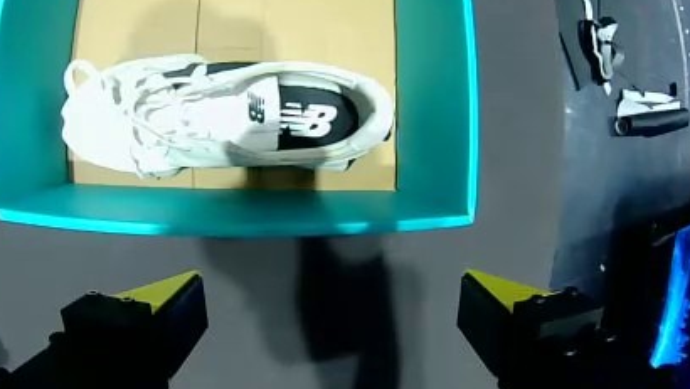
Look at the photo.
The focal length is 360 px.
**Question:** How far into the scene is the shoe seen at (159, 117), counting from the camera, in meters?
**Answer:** 0.246 meters

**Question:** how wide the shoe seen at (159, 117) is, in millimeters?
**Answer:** 73 millimeters

